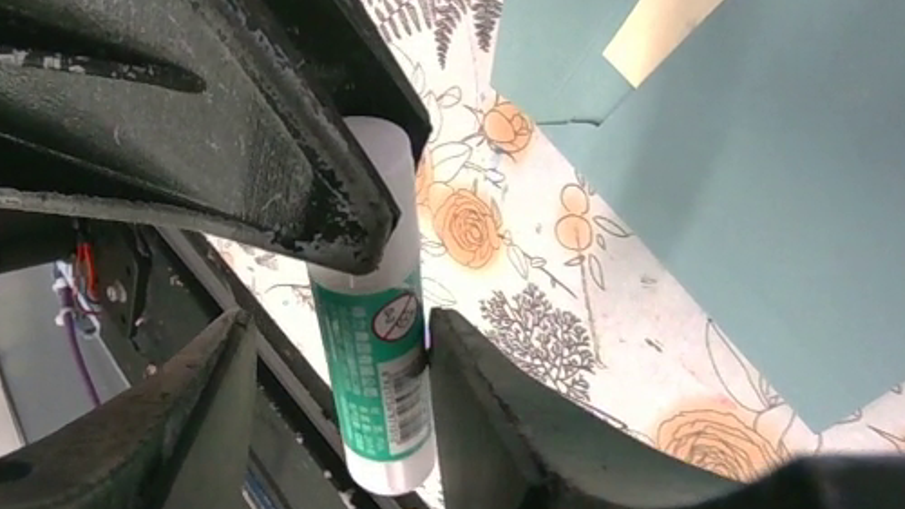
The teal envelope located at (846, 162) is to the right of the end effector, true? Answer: yes
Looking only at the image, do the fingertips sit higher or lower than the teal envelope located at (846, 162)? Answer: lower
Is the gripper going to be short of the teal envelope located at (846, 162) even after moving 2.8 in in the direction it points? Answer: no
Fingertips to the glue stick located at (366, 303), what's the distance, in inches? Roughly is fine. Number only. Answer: 1
